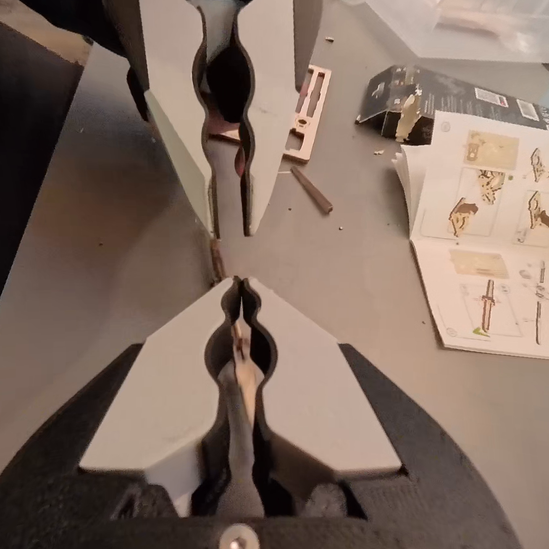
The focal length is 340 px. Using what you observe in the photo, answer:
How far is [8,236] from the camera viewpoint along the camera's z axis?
192mm

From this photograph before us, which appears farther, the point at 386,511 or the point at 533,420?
the point at 533,420

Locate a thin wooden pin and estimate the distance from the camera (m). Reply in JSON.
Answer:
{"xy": [217, 261], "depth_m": 0.208}

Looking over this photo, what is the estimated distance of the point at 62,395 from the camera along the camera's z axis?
0.476 ft

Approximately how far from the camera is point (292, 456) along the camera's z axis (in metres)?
0.07

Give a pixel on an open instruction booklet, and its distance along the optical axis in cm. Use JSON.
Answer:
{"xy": [537, 234], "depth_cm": 28.1}

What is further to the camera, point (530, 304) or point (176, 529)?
point (530, 304)

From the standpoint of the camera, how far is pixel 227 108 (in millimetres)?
195

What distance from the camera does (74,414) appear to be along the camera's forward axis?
0.219 feet

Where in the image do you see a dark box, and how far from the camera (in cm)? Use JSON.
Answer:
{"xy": [452, 99], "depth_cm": 35.3}

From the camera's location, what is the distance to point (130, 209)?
8.77 inches

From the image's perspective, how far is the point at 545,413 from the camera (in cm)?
20.3

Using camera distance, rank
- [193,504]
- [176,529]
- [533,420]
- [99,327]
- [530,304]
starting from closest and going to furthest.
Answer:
1. [176,529]
2. [193,504]
3. [99,327]
4. [533,420]
5. [530,304]

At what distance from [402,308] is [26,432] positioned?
0.713 feet

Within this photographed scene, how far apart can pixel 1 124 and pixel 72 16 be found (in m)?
0.09

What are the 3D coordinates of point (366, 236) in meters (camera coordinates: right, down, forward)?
(0.065, -0.025, 0.259)

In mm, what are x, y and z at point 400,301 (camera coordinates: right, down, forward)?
(81, 19, 229)

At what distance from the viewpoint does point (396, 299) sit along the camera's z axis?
22.9 cm

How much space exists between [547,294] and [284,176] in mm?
208

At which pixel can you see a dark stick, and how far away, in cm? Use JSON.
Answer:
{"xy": [314, 193], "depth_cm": 26.7}

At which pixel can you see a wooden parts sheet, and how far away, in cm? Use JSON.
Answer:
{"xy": [311, 113], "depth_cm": 34.0}

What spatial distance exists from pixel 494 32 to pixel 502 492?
52.6 cm
